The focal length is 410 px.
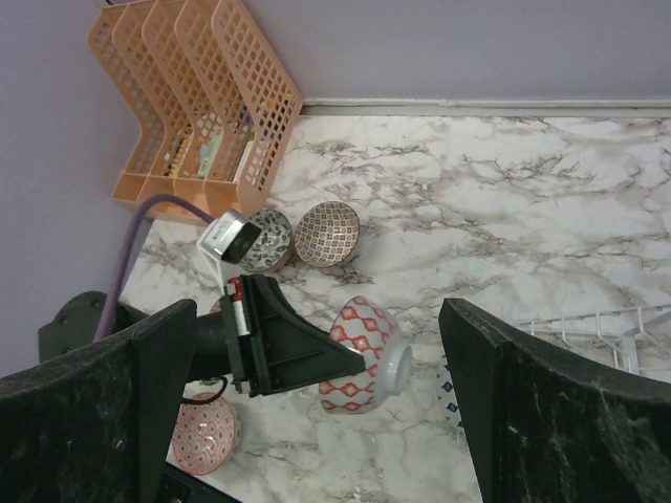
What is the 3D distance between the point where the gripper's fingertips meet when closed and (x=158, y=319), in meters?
0.05

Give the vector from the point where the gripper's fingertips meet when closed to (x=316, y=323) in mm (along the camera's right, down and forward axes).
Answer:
(-28, 97, 533)

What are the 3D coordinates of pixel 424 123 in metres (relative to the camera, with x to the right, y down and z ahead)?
(0.157, -0.236, 0.747)

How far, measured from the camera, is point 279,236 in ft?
2.49

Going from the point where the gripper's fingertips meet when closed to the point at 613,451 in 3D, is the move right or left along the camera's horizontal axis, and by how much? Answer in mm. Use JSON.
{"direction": "right", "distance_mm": 47}

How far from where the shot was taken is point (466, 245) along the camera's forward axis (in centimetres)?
63.5

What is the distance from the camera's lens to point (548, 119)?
658 mm

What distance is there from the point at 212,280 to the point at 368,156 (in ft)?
1.25

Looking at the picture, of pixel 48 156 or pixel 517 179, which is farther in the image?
pixel 48 156

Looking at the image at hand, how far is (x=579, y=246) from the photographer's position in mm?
572

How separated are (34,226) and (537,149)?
2.912 ft

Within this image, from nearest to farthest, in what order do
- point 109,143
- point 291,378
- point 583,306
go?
point 291,378 < point 583,306 < point 109,143

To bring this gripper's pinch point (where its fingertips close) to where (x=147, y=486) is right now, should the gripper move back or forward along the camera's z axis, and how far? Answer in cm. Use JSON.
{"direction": "back", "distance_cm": 4.2}

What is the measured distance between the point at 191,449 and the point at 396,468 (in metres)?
0.32

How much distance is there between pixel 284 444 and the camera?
24.75 inches

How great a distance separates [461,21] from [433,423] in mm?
571

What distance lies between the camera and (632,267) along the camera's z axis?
53.8cm

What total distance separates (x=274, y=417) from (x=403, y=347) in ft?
1.22

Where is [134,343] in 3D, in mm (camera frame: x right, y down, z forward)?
(-50, 22, 102)

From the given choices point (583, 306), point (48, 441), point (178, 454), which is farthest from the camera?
point (178, 454)

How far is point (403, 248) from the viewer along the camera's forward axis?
67.2 cm

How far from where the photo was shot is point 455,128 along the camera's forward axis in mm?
718

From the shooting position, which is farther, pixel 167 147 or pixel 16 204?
pixel 167 147

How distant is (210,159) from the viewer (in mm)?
814

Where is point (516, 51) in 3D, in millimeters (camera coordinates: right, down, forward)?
(266, -300, 608)

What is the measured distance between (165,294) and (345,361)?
60.5 cm

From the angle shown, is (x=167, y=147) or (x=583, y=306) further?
(x=167, y=147)
